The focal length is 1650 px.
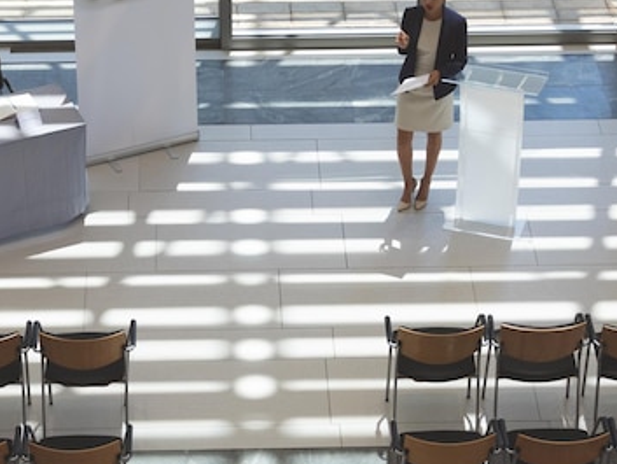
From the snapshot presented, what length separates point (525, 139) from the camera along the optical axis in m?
12.3

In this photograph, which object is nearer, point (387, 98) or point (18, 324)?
point (18, 324)

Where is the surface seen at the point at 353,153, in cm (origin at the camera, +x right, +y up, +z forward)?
(33, 58, 1208)

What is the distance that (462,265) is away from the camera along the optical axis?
10713 millimetres

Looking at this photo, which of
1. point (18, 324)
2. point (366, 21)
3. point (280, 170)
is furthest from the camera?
point (366, 21)

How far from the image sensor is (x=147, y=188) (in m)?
11.6

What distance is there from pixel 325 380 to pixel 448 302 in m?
1.18

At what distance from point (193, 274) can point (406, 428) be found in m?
2.06

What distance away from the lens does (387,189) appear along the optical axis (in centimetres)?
1160

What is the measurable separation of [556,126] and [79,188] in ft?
12.3

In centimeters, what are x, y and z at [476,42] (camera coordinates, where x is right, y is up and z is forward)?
(143, 161, 1408)

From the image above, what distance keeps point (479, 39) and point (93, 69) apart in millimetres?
3975

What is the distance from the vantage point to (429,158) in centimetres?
1122

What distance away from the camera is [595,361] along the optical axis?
9.73 m

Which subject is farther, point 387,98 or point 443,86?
point 387,98

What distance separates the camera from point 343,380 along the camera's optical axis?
9.55 metres

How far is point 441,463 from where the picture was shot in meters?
7.98

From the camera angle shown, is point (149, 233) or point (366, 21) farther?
point (366, 21)

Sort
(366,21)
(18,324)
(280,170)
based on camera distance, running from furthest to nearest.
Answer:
1. (366,21)
2. (280,170)
3. (18,324)

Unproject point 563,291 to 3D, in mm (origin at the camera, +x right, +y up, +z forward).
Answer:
(1609, -375, 10453)

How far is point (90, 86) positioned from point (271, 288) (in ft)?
7.17

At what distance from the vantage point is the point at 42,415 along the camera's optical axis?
9043 millimetres

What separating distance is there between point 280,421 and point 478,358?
1162 mm
